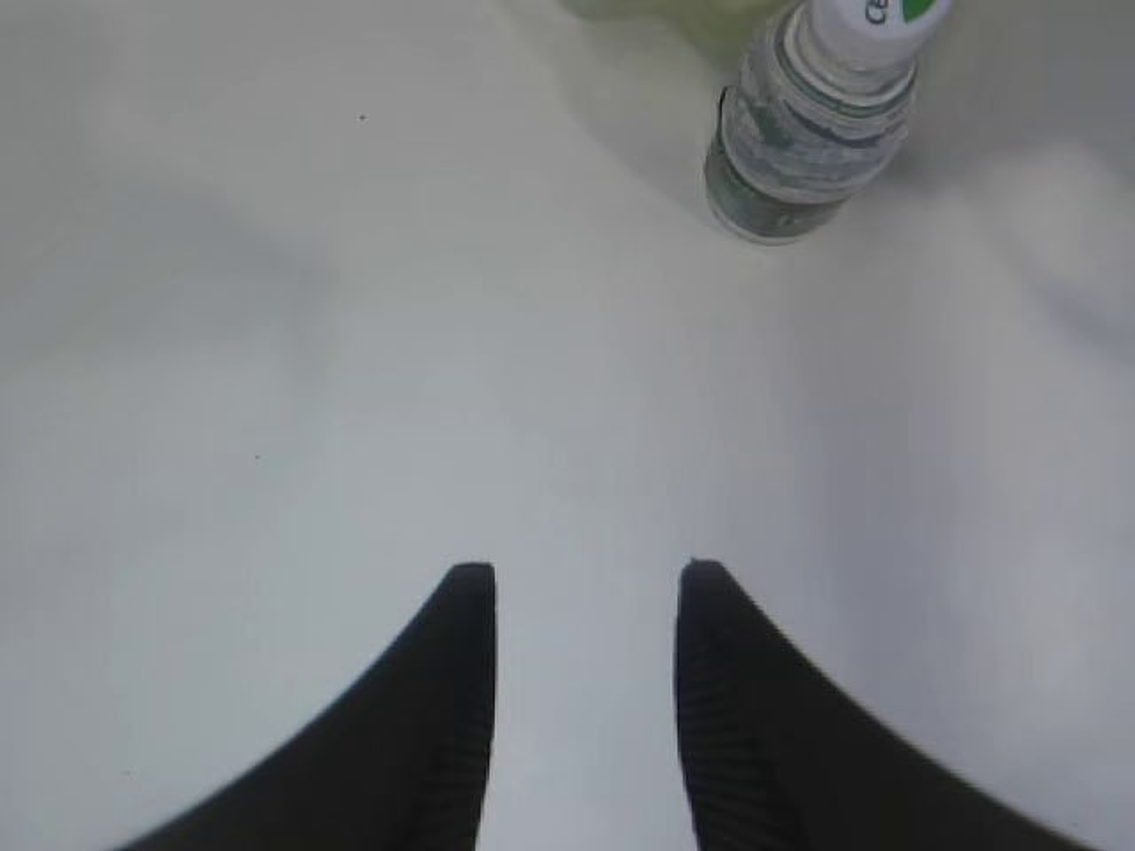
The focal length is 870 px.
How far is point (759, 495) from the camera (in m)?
0.38
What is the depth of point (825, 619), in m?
0.38
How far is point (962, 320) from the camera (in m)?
0.38
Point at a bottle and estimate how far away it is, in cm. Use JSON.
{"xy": [813, 114], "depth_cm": 25.5}
